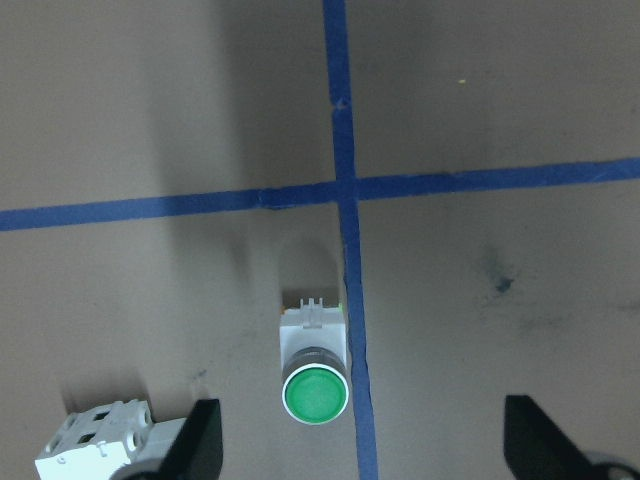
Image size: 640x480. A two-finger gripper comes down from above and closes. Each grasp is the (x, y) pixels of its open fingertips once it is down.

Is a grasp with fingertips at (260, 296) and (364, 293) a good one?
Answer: No

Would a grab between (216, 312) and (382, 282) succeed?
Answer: No

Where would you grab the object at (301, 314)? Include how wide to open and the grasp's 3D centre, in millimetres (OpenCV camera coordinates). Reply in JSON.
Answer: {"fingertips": [[255, 355], [370, 352]], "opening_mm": 52, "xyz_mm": [-6, 53, 209]}

